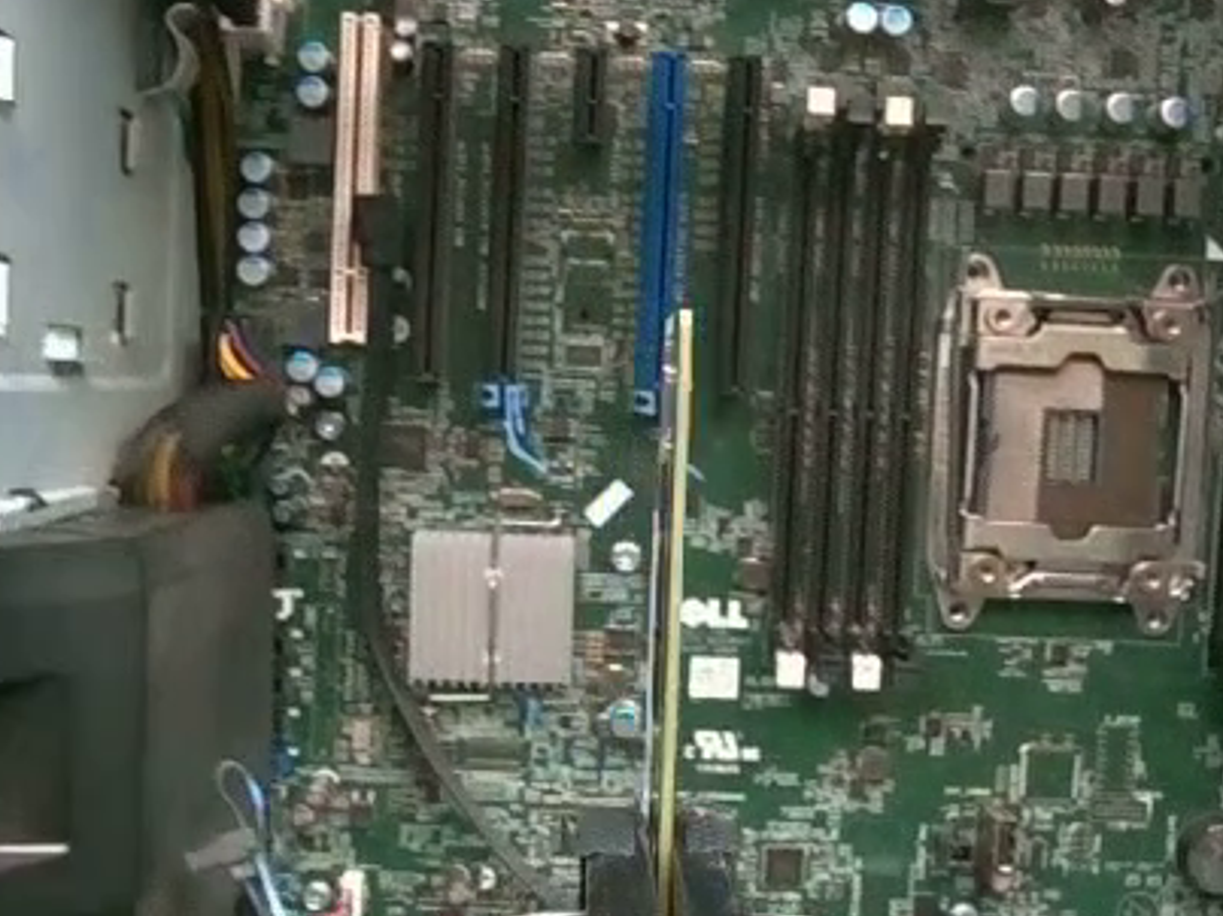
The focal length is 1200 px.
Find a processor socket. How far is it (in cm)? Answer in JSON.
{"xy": [1066, 447], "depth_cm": 33.0}
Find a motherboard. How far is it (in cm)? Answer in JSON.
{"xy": [939, 168], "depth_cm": 32.8}
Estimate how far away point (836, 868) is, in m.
0.339
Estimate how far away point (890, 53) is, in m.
0.326
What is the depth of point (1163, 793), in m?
0.339
